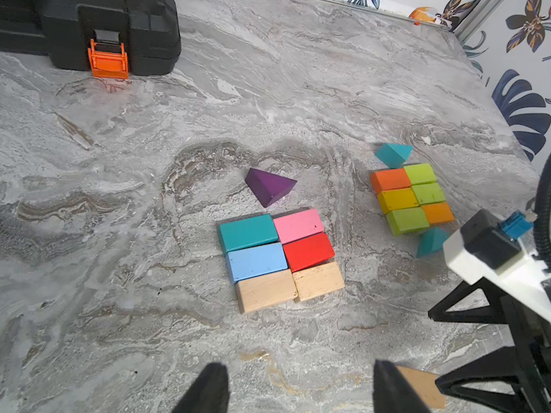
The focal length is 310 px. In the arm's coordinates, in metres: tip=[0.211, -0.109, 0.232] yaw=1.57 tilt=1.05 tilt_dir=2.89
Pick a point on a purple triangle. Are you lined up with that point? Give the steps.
Purple triangle: pixel (269, 187)
Where the gripper would land if lowered vertically: (201, 391)
Gap right in the image ≈ 0.045 m
Gap up in the image ≈ 0.199 m
Image right, in the arm's axes = (cos(yaw), sin(yaw)) = (cos(1.57), sin(1.57)) = (0.001, 1.000)
Image up, in the arm's axes = (-sin(yaw), cos(yaw)) = (-1.000, 0.001)
Move = gap right * image right + gap up * image up = 0.045 * (0.001, 1.000) + 0.199 * (-1.000, 0.001) = (-0.199, 0.045) m
Goal = tip + move = (0.211, -0.109) + (-0.199, 0.045) = (0.012, -0.064) m
Distance to move = sqrt((-0.199)^2 + 0.045^2) = 0.204 m
Lined up (within 0.02 m)? 0.204 >= 0.02, so no
